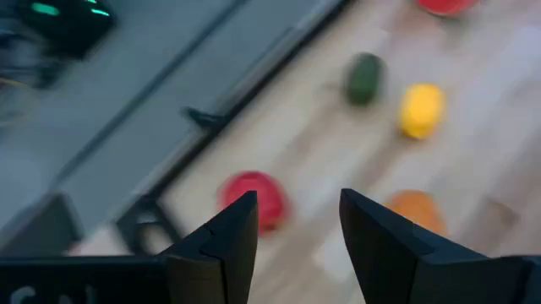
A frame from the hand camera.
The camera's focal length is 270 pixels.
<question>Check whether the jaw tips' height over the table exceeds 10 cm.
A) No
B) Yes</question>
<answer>B) Yes</answer>
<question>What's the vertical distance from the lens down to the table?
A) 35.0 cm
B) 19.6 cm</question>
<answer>A) 35.0 cm</answer>
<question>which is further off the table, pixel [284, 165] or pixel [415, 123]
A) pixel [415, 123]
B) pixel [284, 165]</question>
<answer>A) pixel [415, 123]</answer>
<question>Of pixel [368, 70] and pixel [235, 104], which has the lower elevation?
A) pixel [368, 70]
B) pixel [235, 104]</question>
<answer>B) pixel [235, 104]</answer>
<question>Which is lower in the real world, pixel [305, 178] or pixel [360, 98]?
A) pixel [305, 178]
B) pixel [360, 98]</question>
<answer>A) pixel [305, 178]</answer>
